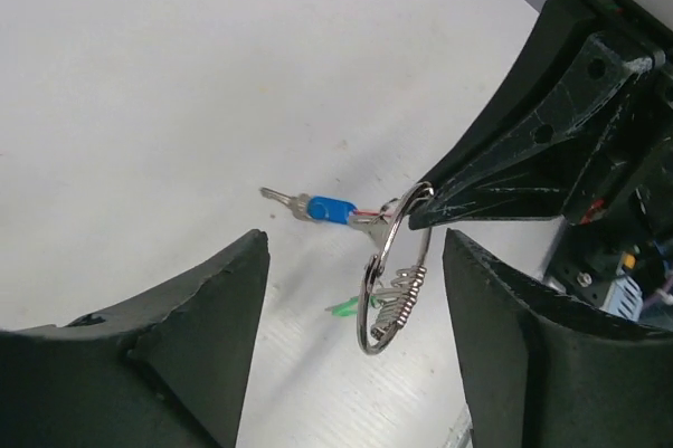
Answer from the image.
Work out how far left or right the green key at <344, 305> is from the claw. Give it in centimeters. Left: 1.2 centimeters
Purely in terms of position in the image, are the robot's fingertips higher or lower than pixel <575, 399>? Higher
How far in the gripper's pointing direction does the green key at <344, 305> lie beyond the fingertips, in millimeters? 76 millimeters
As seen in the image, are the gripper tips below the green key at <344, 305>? No
